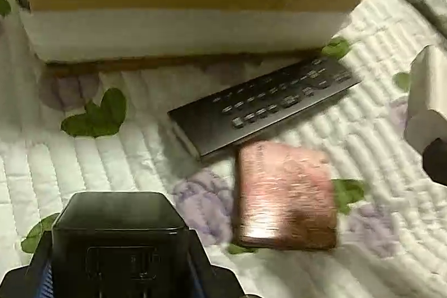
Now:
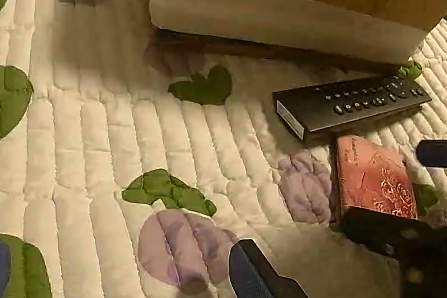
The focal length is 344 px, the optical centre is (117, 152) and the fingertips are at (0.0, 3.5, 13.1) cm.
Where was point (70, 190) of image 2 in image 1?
out of view
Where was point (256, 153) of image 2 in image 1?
[152, 181]
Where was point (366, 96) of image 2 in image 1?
[274, 97]
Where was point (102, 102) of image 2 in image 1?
out of view
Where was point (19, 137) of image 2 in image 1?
out of view
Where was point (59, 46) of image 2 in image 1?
out of view
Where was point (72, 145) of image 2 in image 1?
out of view
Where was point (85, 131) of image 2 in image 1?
out of view
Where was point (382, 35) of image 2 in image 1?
[291, 26]
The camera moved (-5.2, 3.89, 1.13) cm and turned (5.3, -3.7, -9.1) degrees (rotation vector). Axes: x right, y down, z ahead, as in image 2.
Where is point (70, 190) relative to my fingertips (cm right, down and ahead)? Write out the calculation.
Match in image 1: out of view, so can't triangulate
Depth by eye ≈ 16.2 cm
Right of the camera = (x − centre x) × depth ÷ focal length = (70 − 117) × 16.2 ÷ 344 = -2.2 cm
Down from the camera = (y − centre y) × depth ÷ focal length = (190 − 152) × 16.2 ÷ 344 = 1.8 cm
From the fingertips = (right, down, depth) − fingertips = (-2.2, 1.8, 16.2) − (0.0, 3.5, 13.1) = (-2.2, -1.7, 3.1) cm
Between the fingers? no
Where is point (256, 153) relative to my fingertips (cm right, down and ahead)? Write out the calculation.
Match in image 1: (152, 181)
Lens distortion: too large to triangulate
Depth by eye ≈ 18.9 cm
Right of the camera ≈ 8.1 cm
Down from the camera ≈ 0.1 cm
From the fingertips = (right, down, depth) − fingertips = (8.1, 0.1, 18.9) − (0.0, 3.5, 13.1) = (8.1, -3.4, 5.8) cm
Between the fingers? no
